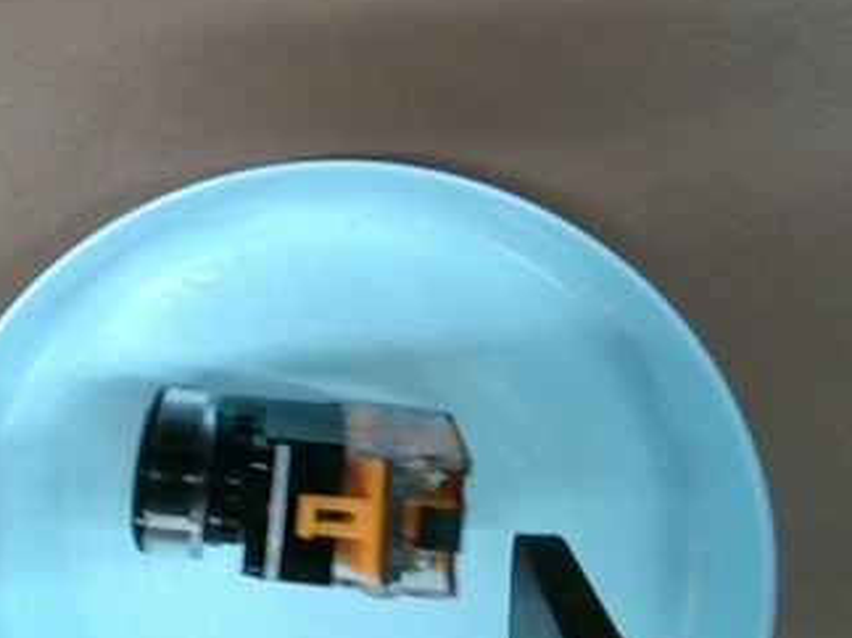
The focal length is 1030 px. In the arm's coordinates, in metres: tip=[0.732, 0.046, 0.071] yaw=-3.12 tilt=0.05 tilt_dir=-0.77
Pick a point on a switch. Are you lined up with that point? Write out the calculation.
Switch: at (307, 496)
Where the gripper would land: (230, 503)
Error right in the picture ≈ 0.015 m
Error up in the picture ≈ 0.002 m
Picture right, in the arm's axes = (cos(yaw), sin(yaw)) = (cos(-3.12), sin(-3.12)) = (-1.000, -0.022)
Picture up, in the arm's axes = (-sin(yaw), cos(yaw)) = (0.022, -1.000)
Move = error right × picture right + error up × picture up = 0.015 × (-1.000, -0.022) + 0.002 × (0.022, -1.000) = (-0.015, -0.002) m
Goal = tip + move = (0.732, 0.046) + (-0.015, -0.002) = (0.717, 0.044) m
Distance to move = √((-0.015)² + (-0.002)²) = 0.015 m
Lined up (within 0.02 m)? 0.015 < 0.02, so yes
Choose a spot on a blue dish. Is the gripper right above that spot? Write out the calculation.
Blue dish: at (30, 431)
Where the gripper would land: (230, 503)
Error right in the picture ≈ -0.047 m
Error up in the picture ≈ 0.009 m
Picture right, in the arm's axes = (cos(yaw), sin(yaw)) = (cos(-3.12), sin(-3.12)) = (-1.000, -0.022)
Picture up, in the arm's axes = (-sin(yaw), cos(yaw)) = (0.022, -1.000)
Move = error right × picture right + error up × picture up = -0.047 × (-1.000, -0.022) + 0.009 × (0.022, -1.000) = (0.047, -0.008) m
Goal = tip + move = (0.732, 0.046) + (0.047, -0.008) = (0.779, 0.038) m
Distance to move = √(0.047² + (-0.008)²) = 0.048 m
Lined up (within 0.02 m)? 0.048 ≥ 0.02, so no
